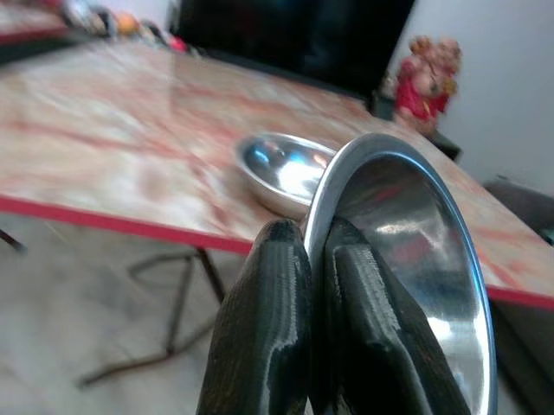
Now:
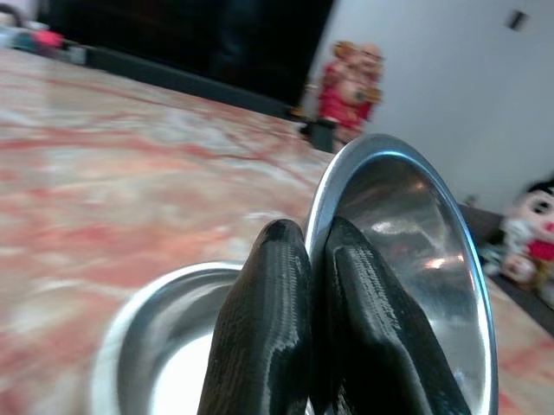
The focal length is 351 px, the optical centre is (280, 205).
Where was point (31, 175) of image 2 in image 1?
[194, 102]
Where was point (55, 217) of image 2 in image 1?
[209, 119]
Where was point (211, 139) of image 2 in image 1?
[297, 101]
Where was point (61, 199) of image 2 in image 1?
[210, 113]
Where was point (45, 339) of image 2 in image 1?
[215, 153]
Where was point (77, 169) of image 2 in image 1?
[216, 102]
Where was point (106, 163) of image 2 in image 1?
[231, 102]
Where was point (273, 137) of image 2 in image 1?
[344, 106]
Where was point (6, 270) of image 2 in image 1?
[193, 131]
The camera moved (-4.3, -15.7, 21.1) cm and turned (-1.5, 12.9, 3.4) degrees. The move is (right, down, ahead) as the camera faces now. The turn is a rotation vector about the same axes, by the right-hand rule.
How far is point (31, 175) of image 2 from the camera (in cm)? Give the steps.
Same point in image 1: (194, 102)
Lens distortion: small
With the camera's turn undone = (194, 102) rotated by (1.5, -12.9, -3.4) degrees = (95, 90)
Shift in y = 90 - 175 = -85 px
Pixels from centre = 90 - 205 = -115 px
Depth = (focal length * move down - pixels from centre * move ahead) / shift = (351 * (-15.7) - (-115) * 21.1) / (-85) = (-5510.7 - (-2426.5)) / (-85) = -3084.2 / (-85) = 36.3 cm
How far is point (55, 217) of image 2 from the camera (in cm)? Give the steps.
Same point in image 1: (209, 119)
Lens distortion: small
With the camera's turn undone = (209, 119) rotated by (1.5, -12.9, -3.4) degrees = (115, 109)
Shift in y = 109 - 217 = -108 px
Pixels from centre = 109 - 205 = -96 px
Depth = (focal length * move down - pixels from centre * move ahead) / shift = (351 * (-15.7) - (-96) * 21.1) / (-108) = (-5510.7 - (-2025.6)) / (-108) = -3485.1 / (-108) = 32.3 cm
